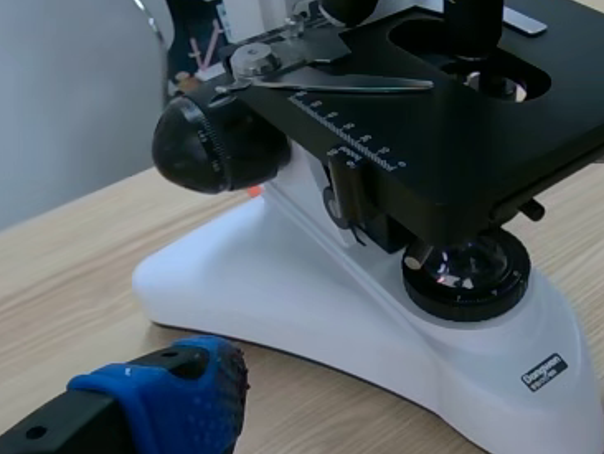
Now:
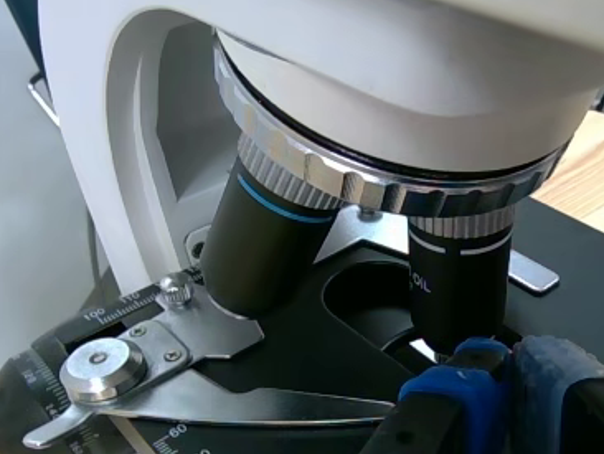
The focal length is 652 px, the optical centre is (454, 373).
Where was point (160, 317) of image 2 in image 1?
[284, 42]
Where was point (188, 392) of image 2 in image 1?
[306, 75]
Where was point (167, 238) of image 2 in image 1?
[282, 3]
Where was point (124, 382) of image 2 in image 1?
[267, 66]
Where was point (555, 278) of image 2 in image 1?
[543, 26]
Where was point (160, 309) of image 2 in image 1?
[283, 39]
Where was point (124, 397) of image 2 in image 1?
[267, 76]
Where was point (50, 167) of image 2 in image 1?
[127, 49]
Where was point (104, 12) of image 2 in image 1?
out of view
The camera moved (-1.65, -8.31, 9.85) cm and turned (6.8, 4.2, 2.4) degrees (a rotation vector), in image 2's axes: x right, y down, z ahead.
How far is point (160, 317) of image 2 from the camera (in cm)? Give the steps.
Same point in image 1: (284, 42)
Lens distortion: small
Corrected for the turn = (284, 42) rotated by (-6.8, -4.2, -2.4) degrees = (230, 136)
Shift in y = 136 − 317 = -181 px
Pixels from centre = 136 − 373 = -237 px
Depth = (focal length × move down − pixels from centre × move ahead) / shift = (652 × (-8.31) − (-237) × 9.85) / (-181) = (-5418.12 − (-2334.45)) / (-181) = -3083.67 / (-181) = 17.0 cm
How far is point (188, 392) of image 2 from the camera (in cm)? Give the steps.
Same point in image 1: (306, 75)
Lens distortion: small
Corrected for the turn = (306, 75) rotated by (-6.8, -4.2, -2.4) degrees = (252, 166)
Shift in y = 166 − 392 = -226 px
Pixels from centre = 166 − 373 = -207 px
Depth = (focal length × move down − pixels from centre × move ahead) / shift = (652 × (-8.31) − (-207) × 9.85) / (-226) = (-5418.12 − (-2038.95)) / (-226) = -3379.17 / (-226) = 15.0 cm
